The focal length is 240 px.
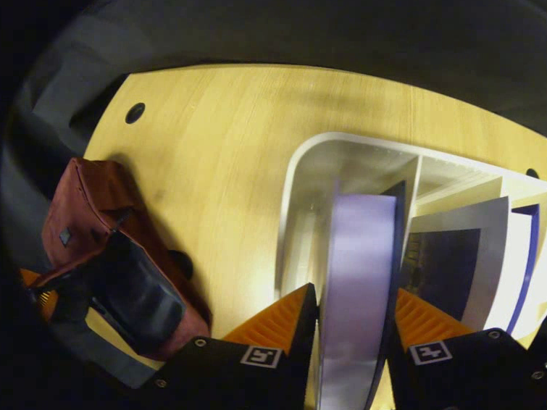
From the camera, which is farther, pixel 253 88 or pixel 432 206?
pixel 253 88

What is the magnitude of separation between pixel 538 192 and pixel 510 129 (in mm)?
306

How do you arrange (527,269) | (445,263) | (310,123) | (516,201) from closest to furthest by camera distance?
(527,269), (445,263), (516,201), (310,123)

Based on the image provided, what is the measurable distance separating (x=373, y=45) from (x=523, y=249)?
11.62 inches

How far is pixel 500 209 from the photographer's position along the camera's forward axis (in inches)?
3.05

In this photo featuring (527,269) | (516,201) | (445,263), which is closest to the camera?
(527,269)

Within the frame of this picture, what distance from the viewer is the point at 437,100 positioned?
0.299 meters

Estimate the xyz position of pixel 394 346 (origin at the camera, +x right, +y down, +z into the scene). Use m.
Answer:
(0.049, 0.077, 0.080)

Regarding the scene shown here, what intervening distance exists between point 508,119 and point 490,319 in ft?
1.598

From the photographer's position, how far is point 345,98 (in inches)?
12.87

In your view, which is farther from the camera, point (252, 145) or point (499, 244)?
point (252, 145)

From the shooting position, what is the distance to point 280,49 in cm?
27.9

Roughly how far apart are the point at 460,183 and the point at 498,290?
124 mm

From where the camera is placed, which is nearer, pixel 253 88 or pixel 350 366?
pixel 350 366

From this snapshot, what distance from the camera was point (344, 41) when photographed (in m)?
0.220

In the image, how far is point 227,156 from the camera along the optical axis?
0.345 meters

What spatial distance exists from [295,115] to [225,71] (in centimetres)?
18.4

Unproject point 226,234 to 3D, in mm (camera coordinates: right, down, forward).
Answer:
(-69, 47, 330)

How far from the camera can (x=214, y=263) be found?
329 mm

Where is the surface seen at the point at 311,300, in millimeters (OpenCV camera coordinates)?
(21, 69, 136)

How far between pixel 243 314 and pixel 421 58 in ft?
1.549

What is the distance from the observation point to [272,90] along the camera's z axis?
347 millimetres

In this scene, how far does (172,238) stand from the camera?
13.61 inches
